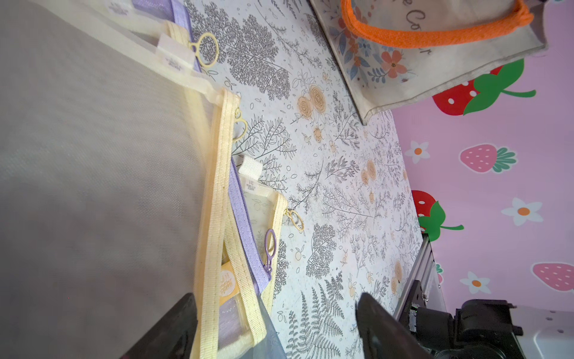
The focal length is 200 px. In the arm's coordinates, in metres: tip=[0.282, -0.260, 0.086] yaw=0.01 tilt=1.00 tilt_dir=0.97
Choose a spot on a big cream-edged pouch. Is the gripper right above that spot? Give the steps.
Big cream-edged pouch: at (93, 156)
Spot straight below the gripper: (225, 285)
Offset right in the picture ≈ -0.079 m
Offset up in the picture ≈ 0.070 m
Picture right, in the arm's axes = (cos(yaw), sin(yaw)) = (cos(0.01), sin(0.01)) = (1.000, 0.010)
Picture up, in the arm's axes = (-sin(yaw), cos(yaw)) = (-0.010, 1.000)
Move = offset right × picture right + offset up × picture up = -0.079 × (1.000, 0.010) + 0.070 × (-0.010, 1.000) = (-0.080, 0.069) m
Target = tip + move = (0.282, -0.260) + (-0.080, 0.069) = (0.202, -0.191) m
Length of the move = √((-0.080)² + 0.069²) = 0.106 m
Lined up (within 0.02 m)? 0.106 ≥ 0.02, so no
